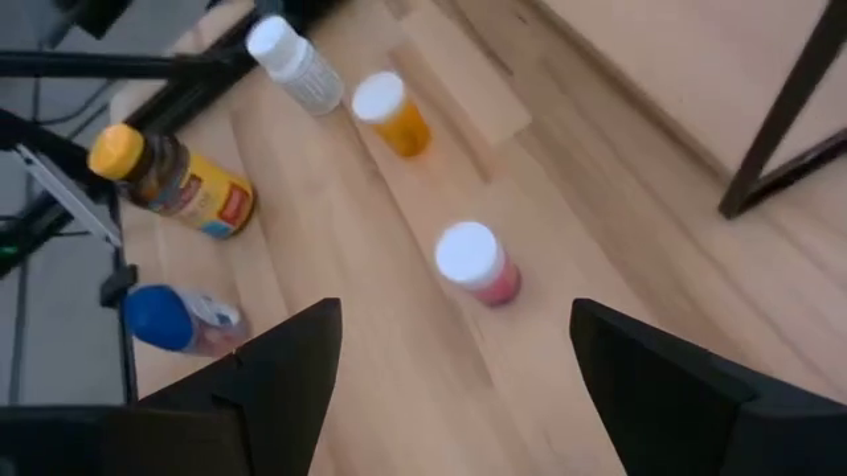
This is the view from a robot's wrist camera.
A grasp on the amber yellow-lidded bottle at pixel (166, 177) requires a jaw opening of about 0.061 metres.
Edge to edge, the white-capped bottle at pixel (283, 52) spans 0.046 metres.
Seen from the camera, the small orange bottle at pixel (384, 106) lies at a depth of 0.336 metres.
